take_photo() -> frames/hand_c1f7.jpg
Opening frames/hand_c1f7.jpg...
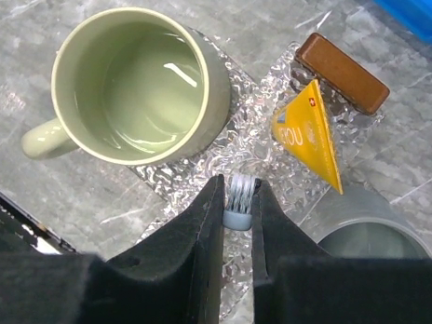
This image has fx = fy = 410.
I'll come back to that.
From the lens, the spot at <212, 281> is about 10.3 centimeters away.
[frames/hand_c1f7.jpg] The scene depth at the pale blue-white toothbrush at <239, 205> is 12.8 centimeters.
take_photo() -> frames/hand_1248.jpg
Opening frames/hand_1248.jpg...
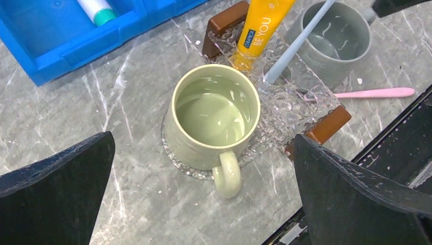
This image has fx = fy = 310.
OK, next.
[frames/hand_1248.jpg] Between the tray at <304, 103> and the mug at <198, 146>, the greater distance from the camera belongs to the tray.
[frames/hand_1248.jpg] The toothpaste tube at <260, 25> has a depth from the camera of 32.4 centimeters.
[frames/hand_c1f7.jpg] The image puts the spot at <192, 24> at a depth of 31.3 centimeters.
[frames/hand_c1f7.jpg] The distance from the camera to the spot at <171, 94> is 31.1 centimeters.
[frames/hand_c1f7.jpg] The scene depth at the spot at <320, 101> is 15.5 centimeters.
